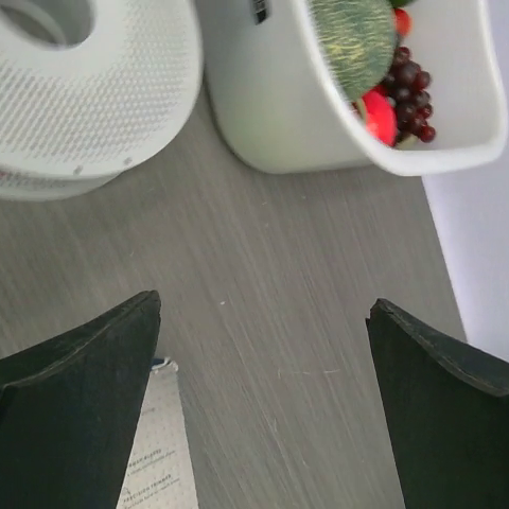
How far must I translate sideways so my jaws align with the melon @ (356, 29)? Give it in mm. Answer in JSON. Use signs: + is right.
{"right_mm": 71}
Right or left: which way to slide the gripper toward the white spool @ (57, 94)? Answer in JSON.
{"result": "left"}
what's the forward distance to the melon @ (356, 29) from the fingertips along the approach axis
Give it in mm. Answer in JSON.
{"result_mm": 269}
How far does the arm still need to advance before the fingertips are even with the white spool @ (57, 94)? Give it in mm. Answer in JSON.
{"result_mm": 125}
